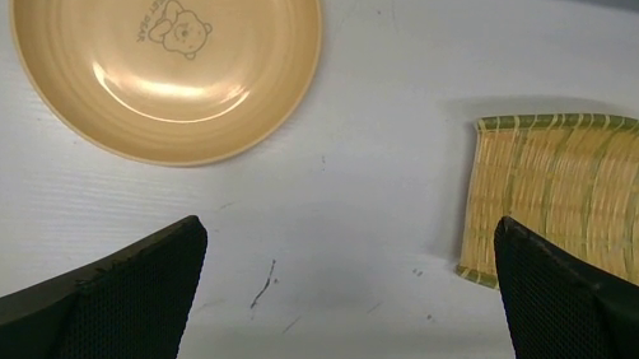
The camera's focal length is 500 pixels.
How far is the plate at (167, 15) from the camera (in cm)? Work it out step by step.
True span ≈ 19.7 cm
Edges: (12, 17), (320, 17)
Span in the image = 320 - 12 = 308 px
Depth = focal length × true span / span in the image = 500 × 19.7 / 308 = 32.0 cm
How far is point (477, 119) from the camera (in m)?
0.419
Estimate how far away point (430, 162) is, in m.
0.410
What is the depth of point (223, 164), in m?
0.369
